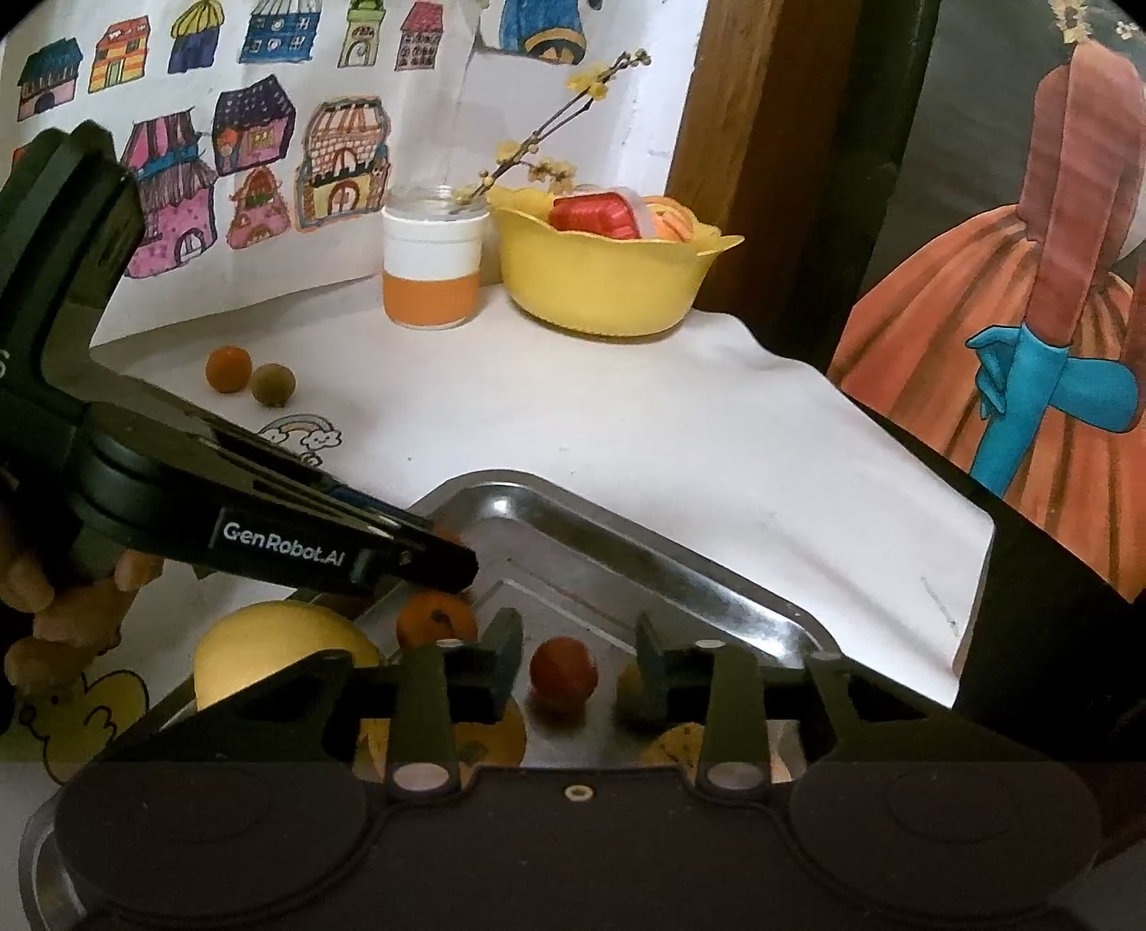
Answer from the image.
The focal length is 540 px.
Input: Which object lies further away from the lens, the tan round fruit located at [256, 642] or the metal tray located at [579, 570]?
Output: the metal tray
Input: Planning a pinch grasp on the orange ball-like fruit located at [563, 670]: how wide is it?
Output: 0.023m
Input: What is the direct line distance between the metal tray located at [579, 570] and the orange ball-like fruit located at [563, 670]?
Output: 0.068m
